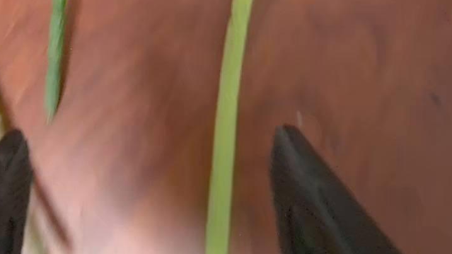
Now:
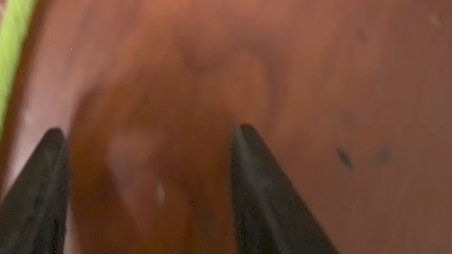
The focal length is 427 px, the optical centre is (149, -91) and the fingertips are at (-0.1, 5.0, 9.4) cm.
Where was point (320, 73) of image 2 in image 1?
[415, 40]
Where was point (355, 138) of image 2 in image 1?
[442, 87]
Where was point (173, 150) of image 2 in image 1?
[307, 88]
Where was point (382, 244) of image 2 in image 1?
out of view
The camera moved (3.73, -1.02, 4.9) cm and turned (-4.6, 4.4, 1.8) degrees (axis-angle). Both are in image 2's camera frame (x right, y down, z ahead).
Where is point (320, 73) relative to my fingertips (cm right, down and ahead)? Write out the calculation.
Same point in image 1: (415, 40)
Lens distortion: small
Corrected for the turn = (415, 40) rotated by (4.6, -4.4, -1.8) degrees = (370, -9)
Parallax in y = -9 − 73 = -82 px
Pixels from centre = -9 − (-91) = 82 px
Depth = (focal length × move down − pixels from centre × move ahead) ÷ parallax = (427 × (-1.02) − 82 × 4.9) ÷ (-82) = (-435.54 − 401.8) ÷ (-82) = -837.34 ÷ (-82) = 10.2 cm
Right of the camera ≈ 4.1 cm
Down from the camera ≈ 3.7 cm
Offset = (right, down, depth) − fingertips = (4.1, 3.7, 10.2) − (-0.1, 5.0, 9.4) = (4.2, -1.3, 0.8) cm
Between the fingers? maybe
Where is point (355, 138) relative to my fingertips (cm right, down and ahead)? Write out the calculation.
Same point in image 1: (442, 87)
Lens distortion: small
Corrected for the turn = (442, 87) rotated by (4.6, -4.4, -1.8) degrees = (393, 33)
Parallax in y = 33 − 138 = -105 px
Pixels from centre = 33 − (-91) = 124 px
Depth = (focal length × move down − pixels from centre × move ahead) ÷ parallax = (427 × (-1.02) − 124 × 4.9) ÷ (-105) = (-435.54 − 607.6) ÷ (-105) = -1043.14 ÷ (-105) = 9.9 cm
Right of the camera ≈ 4.8 cm
Down from the camera ≈ 5.0 cm
Offset = (right, down, depth) − fingertips = (4.8, 5.0, 9.9) − (-0.1, 5.0, 9.4) = (4.9, 0.0, 0.5) cm
Between the fingers? maybe
